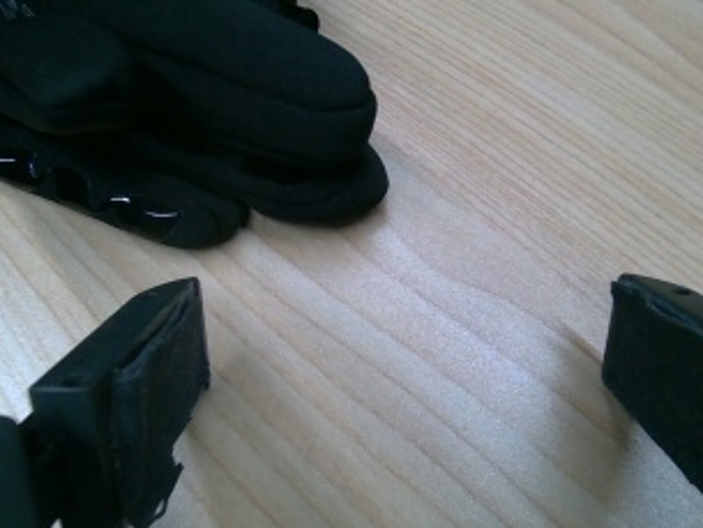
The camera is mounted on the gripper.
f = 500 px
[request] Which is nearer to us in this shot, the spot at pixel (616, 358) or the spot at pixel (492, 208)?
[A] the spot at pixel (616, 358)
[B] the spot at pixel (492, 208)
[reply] A
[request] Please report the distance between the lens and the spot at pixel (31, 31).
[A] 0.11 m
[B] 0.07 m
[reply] A
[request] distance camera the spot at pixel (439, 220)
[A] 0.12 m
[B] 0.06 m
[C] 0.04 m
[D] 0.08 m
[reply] A
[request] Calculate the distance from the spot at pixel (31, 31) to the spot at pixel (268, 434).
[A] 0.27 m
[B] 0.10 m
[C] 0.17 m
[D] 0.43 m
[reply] B
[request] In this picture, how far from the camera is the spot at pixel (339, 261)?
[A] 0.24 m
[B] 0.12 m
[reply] B
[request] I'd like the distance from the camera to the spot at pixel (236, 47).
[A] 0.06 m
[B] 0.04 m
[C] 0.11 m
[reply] C
